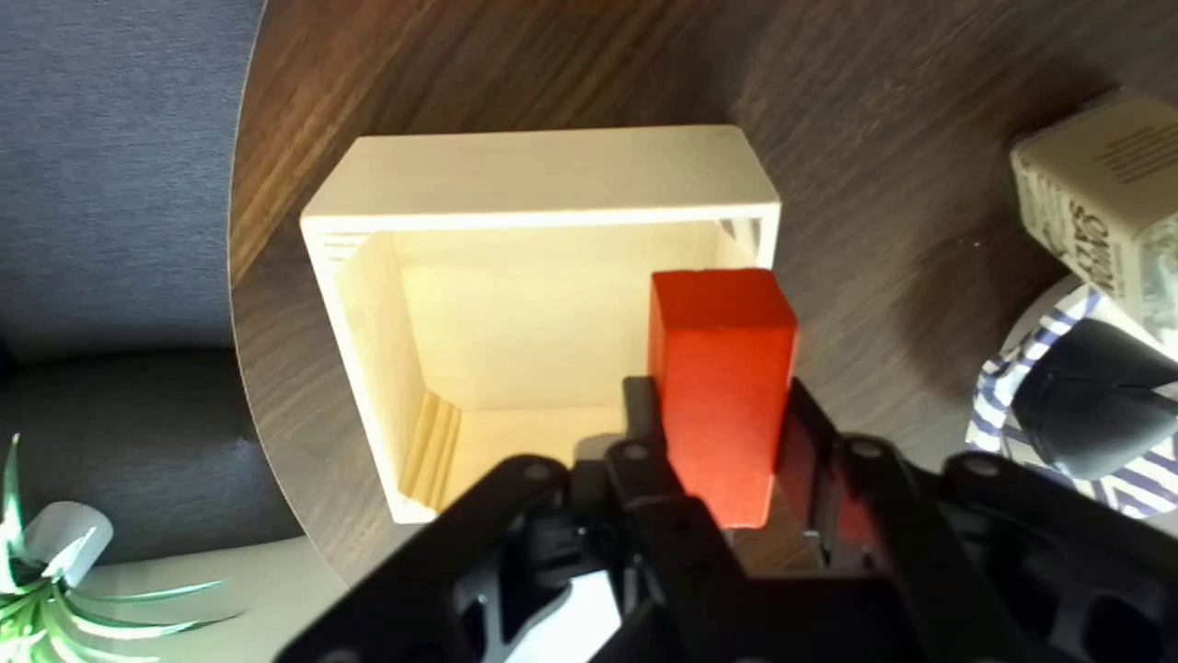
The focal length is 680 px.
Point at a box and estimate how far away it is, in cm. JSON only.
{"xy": [544, 180], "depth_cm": 20.0}
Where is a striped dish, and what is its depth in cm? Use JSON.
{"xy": [989, 406], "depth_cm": 27.5}
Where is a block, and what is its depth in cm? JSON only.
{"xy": [722, 378], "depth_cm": 14.8}
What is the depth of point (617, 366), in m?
0.292
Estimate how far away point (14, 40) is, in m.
0.764
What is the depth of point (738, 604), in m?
0.080
